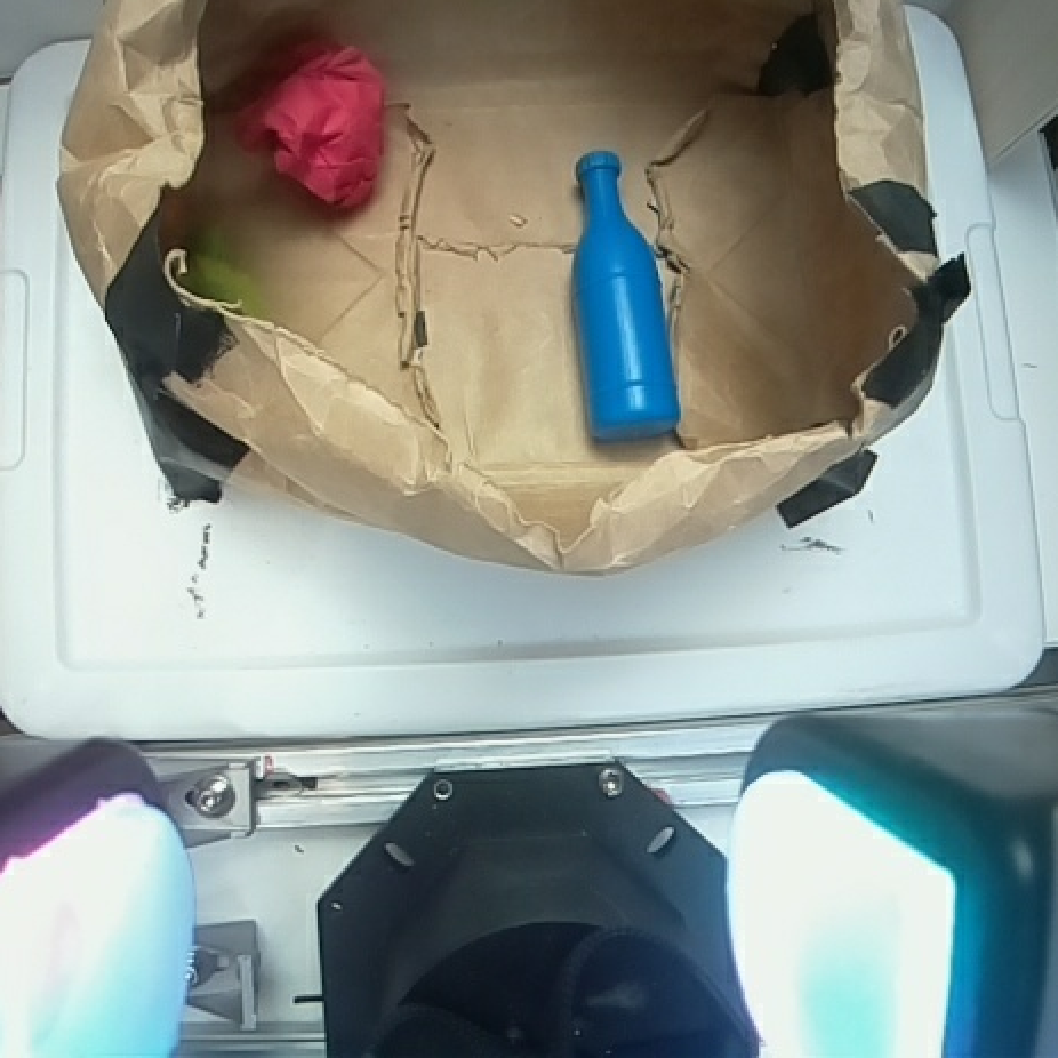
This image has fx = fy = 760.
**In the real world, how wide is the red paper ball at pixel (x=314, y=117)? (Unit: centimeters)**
The red paper ball at pixel (x=314, y=117): about 4.8 cm.

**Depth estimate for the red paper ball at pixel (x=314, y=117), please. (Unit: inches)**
10.2 in from the camera.

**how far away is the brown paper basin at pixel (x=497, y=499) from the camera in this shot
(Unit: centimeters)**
I'd estimate 16.3 cm.

